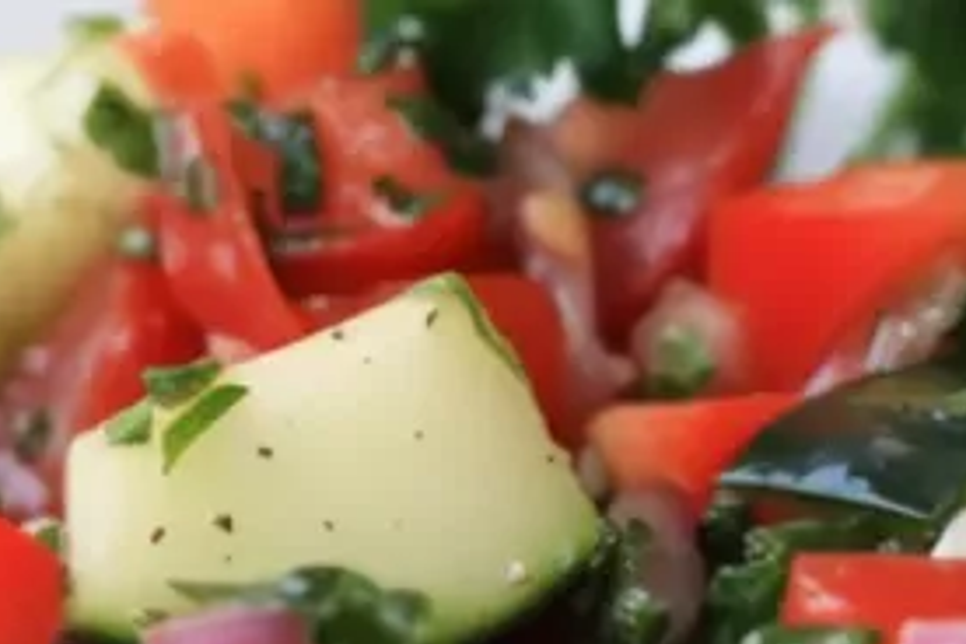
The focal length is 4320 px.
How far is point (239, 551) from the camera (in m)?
0.20
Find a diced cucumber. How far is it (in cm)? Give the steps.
Location: (341, 477)
Edge pixels: (68, 519), (558, 449)
Size in pixels = sqrt((558 - 68)**2 + (519 - 449)**2) = 495 px
Actual size ~ 2.3 cm
Depth = focal length * actual size / size in pixels = 4320 * 2.3 / 495 = 20.1 cm
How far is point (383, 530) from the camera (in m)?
0.20
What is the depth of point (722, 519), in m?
0.21
